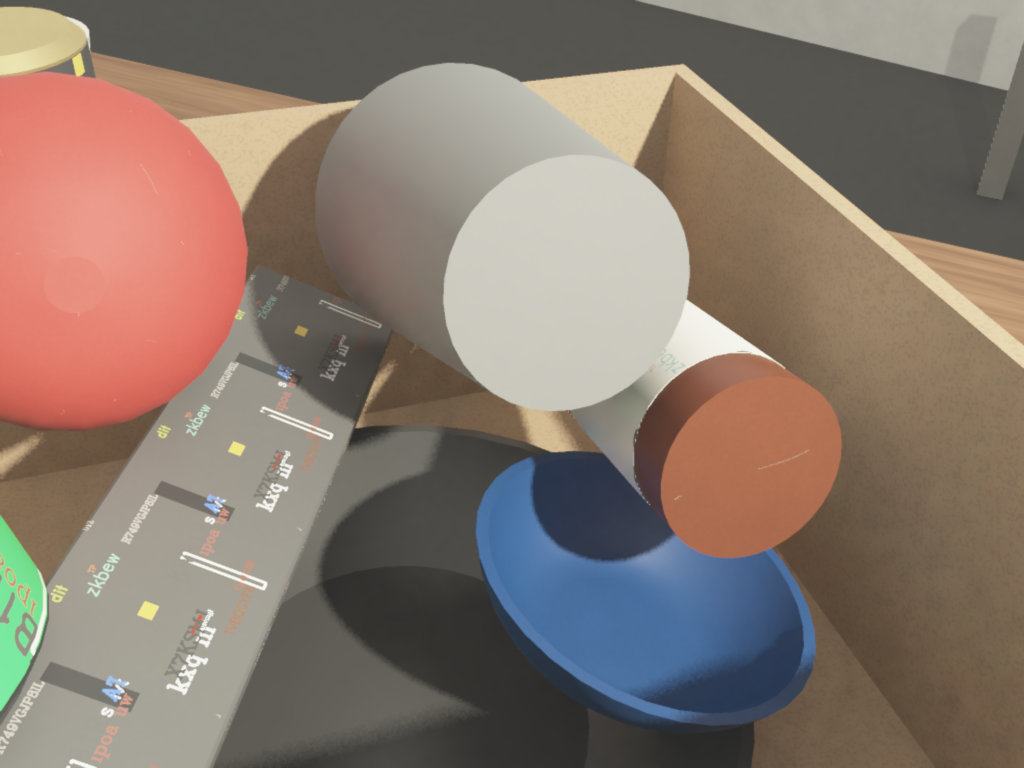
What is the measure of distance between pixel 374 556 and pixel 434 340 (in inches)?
4.20

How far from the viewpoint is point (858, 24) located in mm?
3296

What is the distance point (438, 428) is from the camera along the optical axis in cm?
33.3

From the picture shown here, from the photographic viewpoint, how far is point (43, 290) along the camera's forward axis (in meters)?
0.216

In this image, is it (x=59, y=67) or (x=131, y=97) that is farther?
(x=59, y=67)

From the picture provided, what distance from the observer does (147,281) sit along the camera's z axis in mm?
225

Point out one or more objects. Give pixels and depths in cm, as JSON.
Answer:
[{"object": "bottle", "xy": [720, 440], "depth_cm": 23.7}]

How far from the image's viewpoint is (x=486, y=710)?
28.4cm

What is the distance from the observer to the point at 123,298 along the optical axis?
22.3 centimetres

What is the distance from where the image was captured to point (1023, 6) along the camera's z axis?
3.004 meters

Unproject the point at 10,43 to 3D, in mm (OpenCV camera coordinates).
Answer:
(-150, -102, 325)

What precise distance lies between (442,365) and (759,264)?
125 mm

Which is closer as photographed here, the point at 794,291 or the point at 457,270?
the point at 457,270

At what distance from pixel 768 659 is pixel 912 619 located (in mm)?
47

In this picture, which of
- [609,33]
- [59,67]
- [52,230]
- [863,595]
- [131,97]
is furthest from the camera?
[609,33]

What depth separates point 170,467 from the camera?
248 mm

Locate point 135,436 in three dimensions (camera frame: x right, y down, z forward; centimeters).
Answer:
(-12.8, 1.8, 37.1)

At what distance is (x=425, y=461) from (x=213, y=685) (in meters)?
0.128
